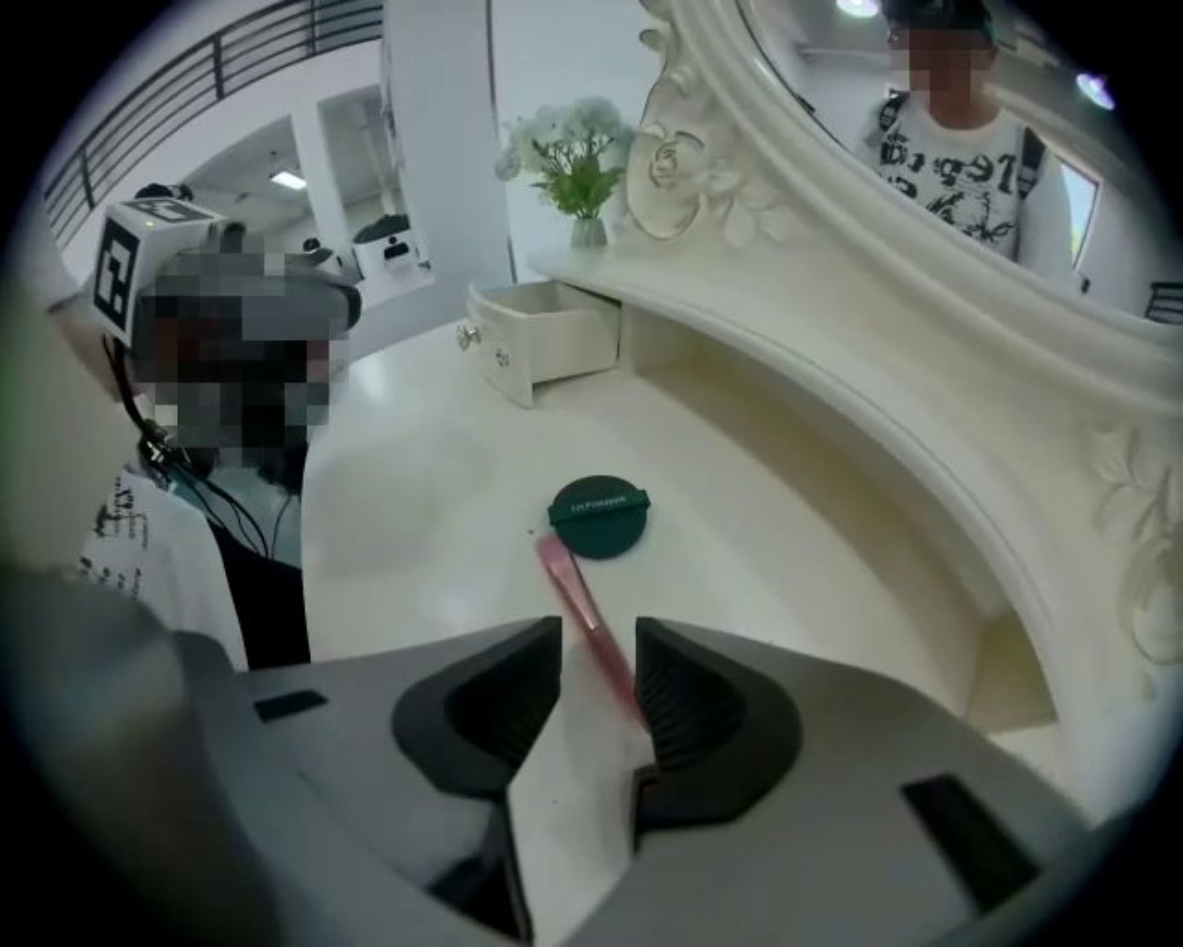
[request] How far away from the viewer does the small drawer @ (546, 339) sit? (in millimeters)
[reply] 207 millimeters
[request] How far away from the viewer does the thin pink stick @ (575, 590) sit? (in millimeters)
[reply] 134 millimeters
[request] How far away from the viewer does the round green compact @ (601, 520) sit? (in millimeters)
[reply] 154 millimeters
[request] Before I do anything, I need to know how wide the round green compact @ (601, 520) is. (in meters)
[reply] 0.054 meters
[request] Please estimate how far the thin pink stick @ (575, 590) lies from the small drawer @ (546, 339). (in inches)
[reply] 7.3 inches
